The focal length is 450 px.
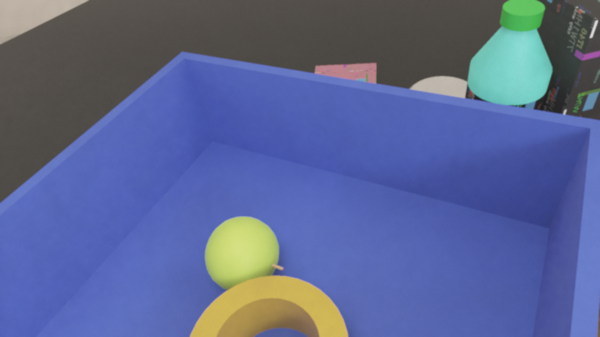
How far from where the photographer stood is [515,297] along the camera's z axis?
0.36 m

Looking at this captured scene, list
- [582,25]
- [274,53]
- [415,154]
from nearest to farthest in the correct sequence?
[582,25] < [415,154] < [274,53]

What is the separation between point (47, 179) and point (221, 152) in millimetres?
208

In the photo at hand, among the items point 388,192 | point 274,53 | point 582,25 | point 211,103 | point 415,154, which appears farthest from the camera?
point 274,53

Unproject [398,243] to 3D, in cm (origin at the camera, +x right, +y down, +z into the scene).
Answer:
(9.1, 7.0, 41.6)

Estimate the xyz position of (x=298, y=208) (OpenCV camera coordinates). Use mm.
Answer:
(-2, 42, 462)

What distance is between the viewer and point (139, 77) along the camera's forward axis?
2.314 ft

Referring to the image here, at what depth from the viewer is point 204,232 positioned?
1.493 feet

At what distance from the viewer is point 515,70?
0.36 m

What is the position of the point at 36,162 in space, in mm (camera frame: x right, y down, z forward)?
(-340, -7, 581)

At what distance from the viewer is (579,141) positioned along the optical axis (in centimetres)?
33.7

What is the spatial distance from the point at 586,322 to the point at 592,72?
0.24 m

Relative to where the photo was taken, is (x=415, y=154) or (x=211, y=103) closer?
(x=415, y=154)

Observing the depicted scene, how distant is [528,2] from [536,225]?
195 millimetres

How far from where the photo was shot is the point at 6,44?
85.9 cm

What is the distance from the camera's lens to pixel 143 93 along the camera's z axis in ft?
1.44

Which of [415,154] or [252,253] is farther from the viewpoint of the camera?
[415,154]

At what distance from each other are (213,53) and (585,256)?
2.008 feet

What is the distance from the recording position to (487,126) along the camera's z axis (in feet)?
1.20

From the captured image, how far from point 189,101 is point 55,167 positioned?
0.557 feet

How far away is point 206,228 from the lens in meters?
0.46

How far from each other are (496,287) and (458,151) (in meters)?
0.12
